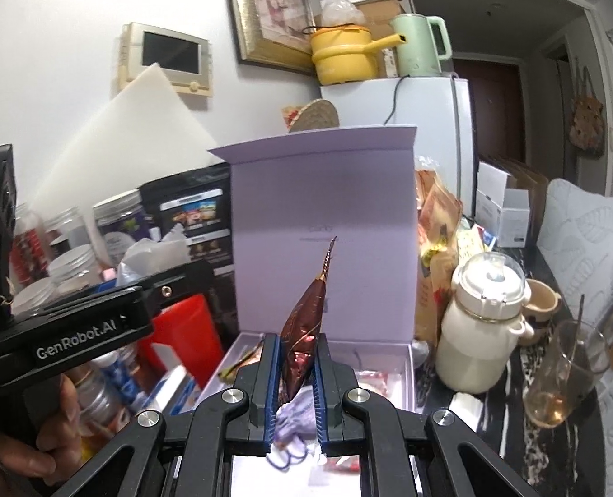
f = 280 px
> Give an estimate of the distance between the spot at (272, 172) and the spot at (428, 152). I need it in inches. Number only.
27.4
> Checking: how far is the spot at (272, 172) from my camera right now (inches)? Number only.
12.8
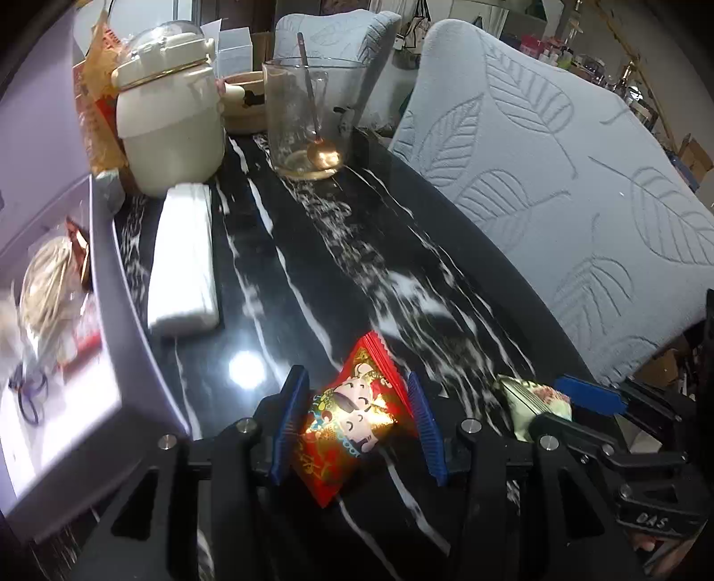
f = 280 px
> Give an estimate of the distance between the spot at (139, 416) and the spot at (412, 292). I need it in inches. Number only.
7.4
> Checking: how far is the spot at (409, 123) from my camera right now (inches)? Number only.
11.3
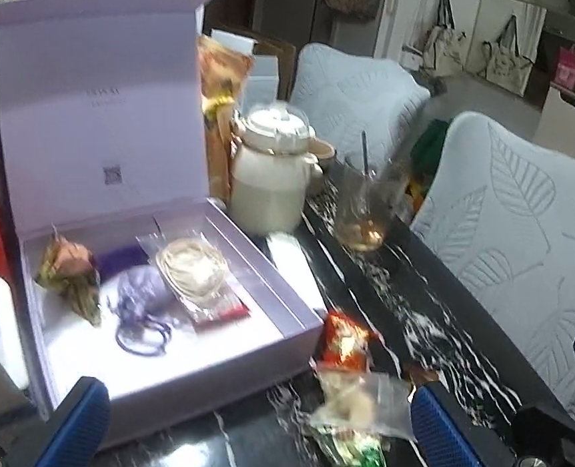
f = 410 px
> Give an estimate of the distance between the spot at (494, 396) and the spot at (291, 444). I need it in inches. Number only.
8.9
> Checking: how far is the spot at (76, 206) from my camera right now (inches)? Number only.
15.1
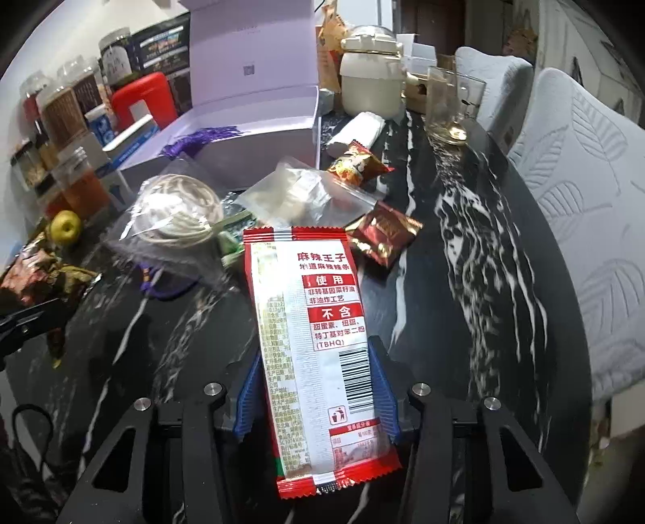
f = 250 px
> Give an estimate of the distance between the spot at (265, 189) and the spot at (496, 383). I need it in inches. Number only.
8.2
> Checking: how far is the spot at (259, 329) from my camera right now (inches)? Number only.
4.1
